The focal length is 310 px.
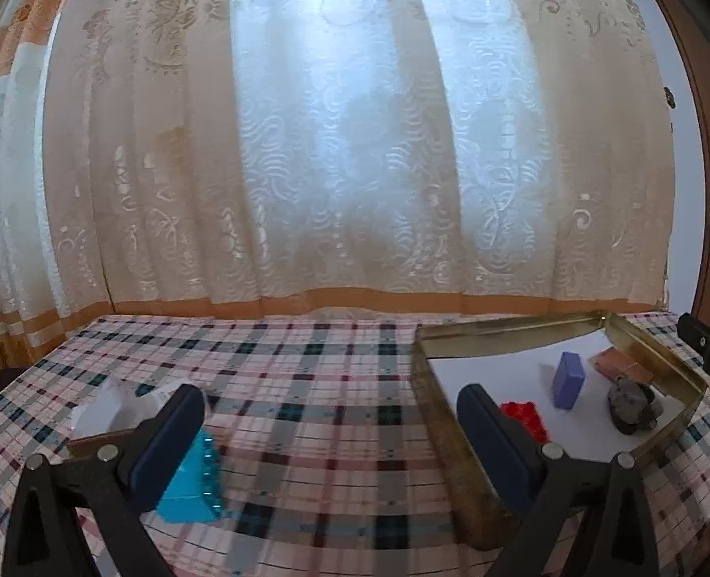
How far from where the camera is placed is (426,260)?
1.284 ft

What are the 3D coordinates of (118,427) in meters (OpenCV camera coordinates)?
(-0.166, 0.098, 0.152)

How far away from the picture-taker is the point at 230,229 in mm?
379

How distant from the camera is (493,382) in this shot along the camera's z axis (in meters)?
0.263

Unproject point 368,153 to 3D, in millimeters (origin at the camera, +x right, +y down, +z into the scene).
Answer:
(19, -171, 361)

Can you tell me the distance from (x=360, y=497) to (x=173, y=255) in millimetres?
412

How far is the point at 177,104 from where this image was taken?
0.319 meters

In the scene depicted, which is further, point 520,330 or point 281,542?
point 520,330

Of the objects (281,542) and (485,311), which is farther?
(485,311)

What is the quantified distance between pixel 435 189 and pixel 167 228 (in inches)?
14.91

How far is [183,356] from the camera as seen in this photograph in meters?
0.325

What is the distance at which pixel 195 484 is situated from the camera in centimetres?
13.3

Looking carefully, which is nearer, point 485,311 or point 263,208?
point 263,208

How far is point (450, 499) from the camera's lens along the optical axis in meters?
0.157

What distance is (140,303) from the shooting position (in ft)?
1.422

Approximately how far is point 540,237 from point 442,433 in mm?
315

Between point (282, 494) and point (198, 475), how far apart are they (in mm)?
57

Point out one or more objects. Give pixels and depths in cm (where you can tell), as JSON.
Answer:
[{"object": "gold metal tray", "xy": [426, 392], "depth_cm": 22.8}, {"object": "lace curtain", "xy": [338, 157]}, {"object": "red studded brick", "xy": [526, 417]}, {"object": "cyan studded brick", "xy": [190, 481], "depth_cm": 13.4}, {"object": "purple block", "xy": [568, 379], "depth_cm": 20.8}]
